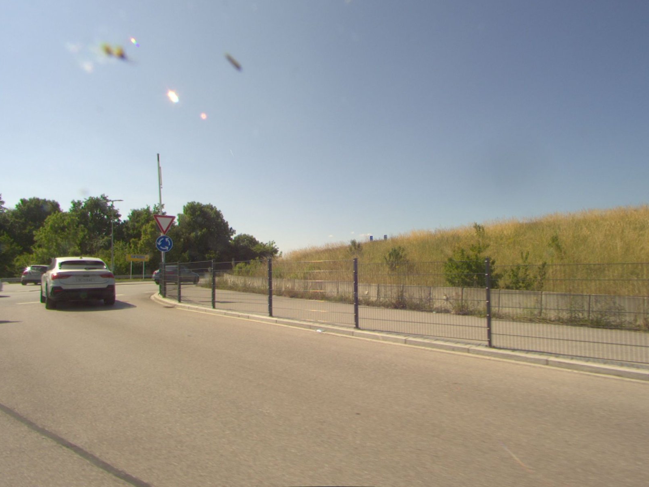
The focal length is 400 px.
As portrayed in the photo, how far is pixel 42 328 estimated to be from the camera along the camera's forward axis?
8453 millimetres

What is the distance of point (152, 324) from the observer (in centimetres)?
876

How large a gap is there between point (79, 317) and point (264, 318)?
4791mm

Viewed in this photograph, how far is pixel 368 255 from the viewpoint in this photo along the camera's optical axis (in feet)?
73.7

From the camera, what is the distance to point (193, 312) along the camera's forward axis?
1081cm

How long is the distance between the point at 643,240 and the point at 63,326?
1724 cm

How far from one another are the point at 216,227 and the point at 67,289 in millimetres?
64573

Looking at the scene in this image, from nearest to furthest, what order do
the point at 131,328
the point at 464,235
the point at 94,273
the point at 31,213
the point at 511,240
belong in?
the point at 131,328, the point at 94,273, the point at 511,240, the point at 464,235, the point at 31,213

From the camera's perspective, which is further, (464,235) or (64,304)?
(464,235)

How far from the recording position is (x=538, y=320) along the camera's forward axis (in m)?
9.61

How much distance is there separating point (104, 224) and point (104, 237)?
2475mm

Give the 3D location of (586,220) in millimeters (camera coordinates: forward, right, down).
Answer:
(19324, 12801, -1100)

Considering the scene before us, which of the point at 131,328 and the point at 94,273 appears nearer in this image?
the point at 131,328

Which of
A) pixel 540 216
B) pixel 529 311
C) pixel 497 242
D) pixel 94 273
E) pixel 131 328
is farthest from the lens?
pixel 540 216

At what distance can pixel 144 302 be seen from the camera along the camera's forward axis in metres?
13.9

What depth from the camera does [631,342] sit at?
7258 mm

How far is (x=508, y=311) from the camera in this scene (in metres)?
10.3

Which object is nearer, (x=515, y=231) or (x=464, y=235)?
(x=515, y=231)

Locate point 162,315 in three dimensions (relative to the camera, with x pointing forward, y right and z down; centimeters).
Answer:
(1037, -420, 179)

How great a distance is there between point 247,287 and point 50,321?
35.8 ft

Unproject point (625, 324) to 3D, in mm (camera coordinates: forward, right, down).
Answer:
(8621, 6600, 1709)

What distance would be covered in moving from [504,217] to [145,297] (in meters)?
21.0

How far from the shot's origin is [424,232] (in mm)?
24942
